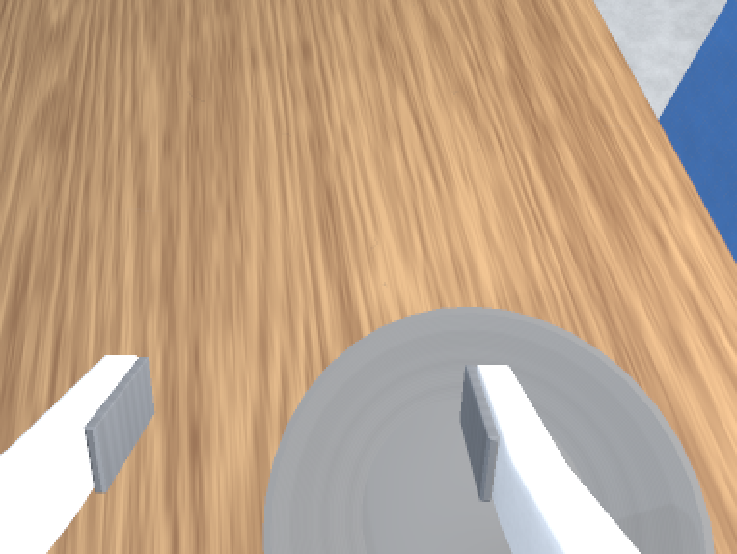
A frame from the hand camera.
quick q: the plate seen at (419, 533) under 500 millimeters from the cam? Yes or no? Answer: yes
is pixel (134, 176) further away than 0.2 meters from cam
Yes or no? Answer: yes
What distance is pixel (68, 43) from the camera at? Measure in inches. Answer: 14.8 inches from the camera.
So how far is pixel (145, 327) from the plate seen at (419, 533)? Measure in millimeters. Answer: That's roughly 164 millimeters.
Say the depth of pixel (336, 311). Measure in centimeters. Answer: 27.8 centimeters from the camera.
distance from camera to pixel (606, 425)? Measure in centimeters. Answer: The camera is 23.2 centimeters from pixel (606, 425).
